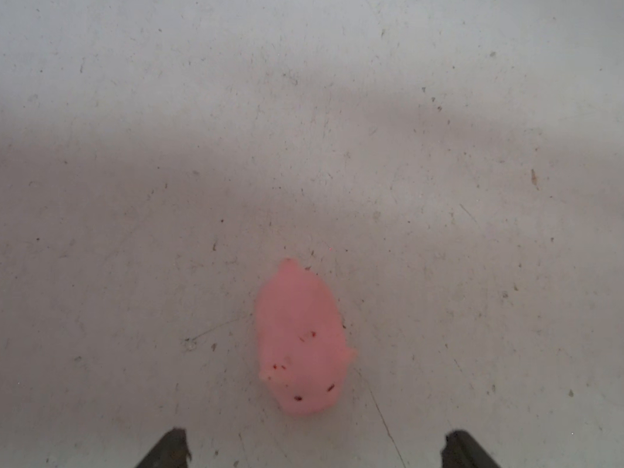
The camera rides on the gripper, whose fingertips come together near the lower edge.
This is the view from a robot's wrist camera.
what's the forward distance to the pink pig from the fingertips along the gripper's pointing direction
(Unit: mm) Answer in JSON.
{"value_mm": 35}

